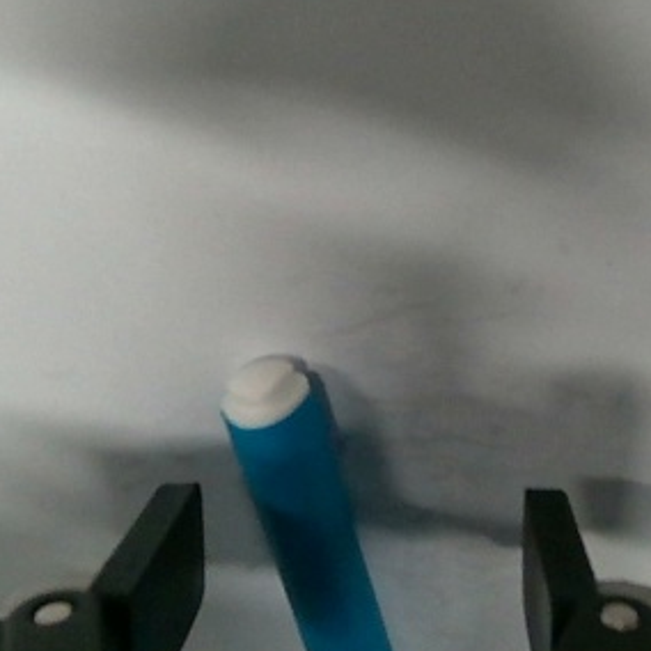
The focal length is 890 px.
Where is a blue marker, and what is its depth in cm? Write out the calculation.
Position in the image: (276, 413)
Endpoints: (281, 574), (360, 552)
Span in the image = √((360 − 281)² + (574 − 552)²) = 82 px
Real span ≈ 1.5 cm
Distance = focal length × real span / span in the image = 890 × 1.5 / 82 = 16.3 cm
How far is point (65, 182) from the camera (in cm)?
14.7
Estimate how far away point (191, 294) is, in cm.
15.3
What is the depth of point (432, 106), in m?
0.141
